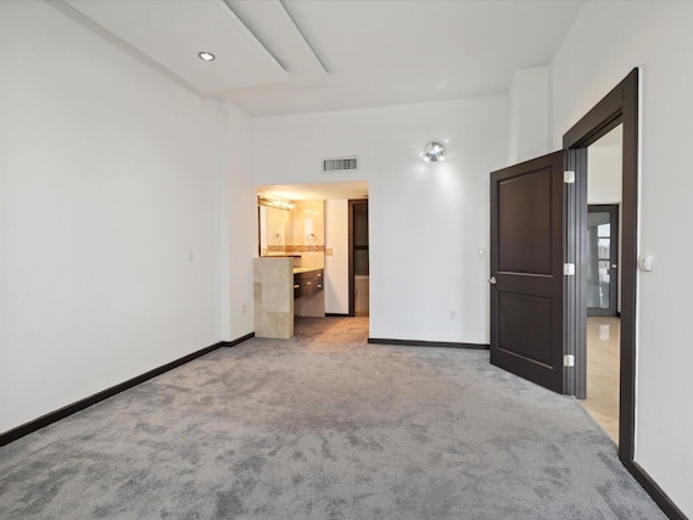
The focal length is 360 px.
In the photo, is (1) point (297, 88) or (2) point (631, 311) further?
(1) point (297, 88)

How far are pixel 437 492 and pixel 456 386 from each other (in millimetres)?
1497

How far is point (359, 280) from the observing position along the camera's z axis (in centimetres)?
698

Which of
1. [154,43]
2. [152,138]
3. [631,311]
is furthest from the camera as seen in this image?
[152,138]

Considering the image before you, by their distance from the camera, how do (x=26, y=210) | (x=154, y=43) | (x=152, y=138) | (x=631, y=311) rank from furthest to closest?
1. (x=152, y=138)
2. (x=154, y=43)
3. (x=26, y=210)
4. (x=631, y=311)

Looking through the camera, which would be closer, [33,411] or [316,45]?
[33,411]

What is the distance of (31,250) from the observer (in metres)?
2.48

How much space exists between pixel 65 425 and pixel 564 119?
15.2 ft

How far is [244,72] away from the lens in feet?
11.1

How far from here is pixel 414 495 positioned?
179cm

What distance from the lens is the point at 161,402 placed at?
2.94 m

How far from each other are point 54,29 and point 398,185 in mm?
3472

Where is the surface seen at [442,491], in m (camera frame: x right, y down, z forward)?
(0.49, 1.17, 1.81)

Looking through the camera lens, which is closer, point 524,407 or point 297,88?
point 524,407

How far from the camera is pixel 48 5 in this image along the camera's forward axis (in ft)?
8.42

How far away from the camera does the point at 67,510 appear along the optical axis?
1.71 metres

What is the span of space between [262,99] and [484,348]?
4.06 m

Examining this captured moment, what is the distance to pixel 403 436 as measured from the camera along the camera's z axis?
92.3 inches

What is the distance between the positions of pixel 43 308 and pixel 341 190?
374 cm

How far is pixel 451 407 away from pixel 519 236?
1736mm

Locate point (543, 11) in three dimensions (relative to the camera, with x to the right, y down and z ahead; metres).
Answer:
(1.53, -1.92, 2.75)

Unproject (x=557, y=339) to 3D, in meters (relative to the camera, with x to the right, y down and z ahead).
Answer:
(1.79, 0.67, 3.02)

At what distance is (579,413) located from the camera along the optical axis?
2.66 meters
